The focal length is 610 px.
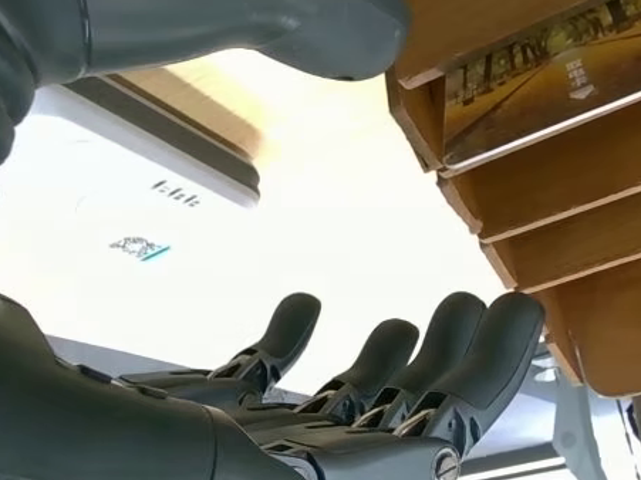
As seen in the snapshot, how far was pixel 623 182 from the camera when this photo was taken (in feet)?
0.49

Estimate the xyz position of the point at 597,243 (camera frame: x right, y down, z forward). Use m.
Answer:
(0.080, 0.001, 0.168)

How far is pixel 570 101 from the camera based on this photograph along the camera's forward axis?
10.2cm

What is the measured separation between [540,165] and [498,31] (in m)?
0.05

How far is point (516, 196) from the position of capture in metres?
0.16

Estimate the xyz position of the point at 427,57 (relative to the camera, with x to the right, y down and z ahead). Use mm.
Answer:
(24, -40, 136)

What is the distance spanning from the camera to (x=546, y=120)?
0.10 metres

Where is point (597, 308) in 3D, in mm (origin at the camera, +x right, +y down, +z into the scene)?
(98, 24, 205)

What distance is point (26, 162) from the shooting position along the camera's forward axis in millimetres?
242

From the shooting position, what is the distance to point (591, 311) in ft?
0.68

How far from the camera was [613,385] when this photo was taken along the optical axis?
191 mm

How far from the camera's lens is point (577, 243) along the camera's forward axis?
0.17 metres

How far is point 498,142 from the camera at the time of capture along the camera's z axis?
0.10 metres
